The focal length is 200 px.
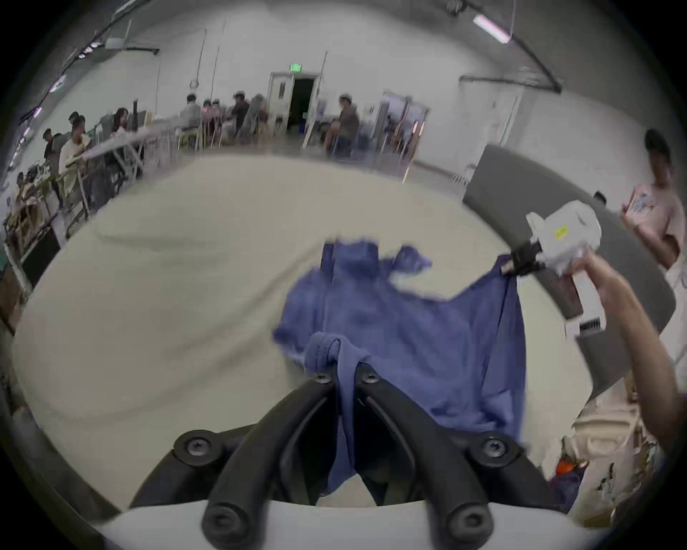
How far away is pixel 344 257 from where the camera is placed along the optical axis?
414 mm

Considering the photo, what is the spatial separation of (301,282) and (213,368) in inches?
8.40

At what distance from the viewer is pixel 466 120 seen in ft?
16.461

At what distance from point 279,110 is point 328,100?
1513 mm

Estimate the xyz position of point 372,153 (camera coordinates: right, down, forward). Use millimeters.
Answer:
(859, -3642, 5340)

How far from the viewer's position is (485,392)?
0.262 meters

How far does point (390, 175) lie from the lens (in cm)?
366.3

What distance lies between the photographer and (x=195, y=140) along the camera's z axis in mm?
2912

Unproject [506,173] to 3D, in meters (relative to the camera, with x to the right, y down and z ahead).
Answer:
(0.965, -0.609, 0.854)

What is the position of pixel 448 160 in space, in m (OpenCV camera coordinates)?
(3.882, -4.300, 6.166)

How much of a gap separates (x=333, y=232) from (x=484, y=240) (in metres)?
0.746

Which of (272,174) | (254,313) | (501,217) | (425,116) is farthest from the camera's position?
(425,116)

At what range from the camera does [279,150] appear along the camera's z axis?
345.0cm

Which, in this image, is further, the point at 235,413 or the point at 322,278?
the point at 322,278

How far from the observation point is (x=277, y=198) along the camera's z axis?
619 millimetres

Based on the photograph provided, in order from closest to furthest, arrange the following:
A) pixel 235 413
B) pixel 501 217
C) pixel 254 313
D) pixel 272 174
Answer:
pixel 235 413, pixel 254 313, pixel 272 174, pixel 501 217

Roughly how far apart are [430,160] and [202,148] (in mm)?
7067

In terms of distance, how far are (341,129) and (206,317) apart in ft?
13.347

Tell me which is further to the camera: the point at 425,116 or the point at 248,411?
the point at 425,116

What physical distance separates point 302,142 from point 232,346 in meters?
5.593

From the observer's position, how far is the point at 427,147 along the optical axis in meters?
5.875

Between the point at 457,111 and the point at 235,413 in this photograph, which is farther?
the point at 457,111

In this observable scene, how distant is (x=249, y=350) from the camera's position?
26.3 centimetres
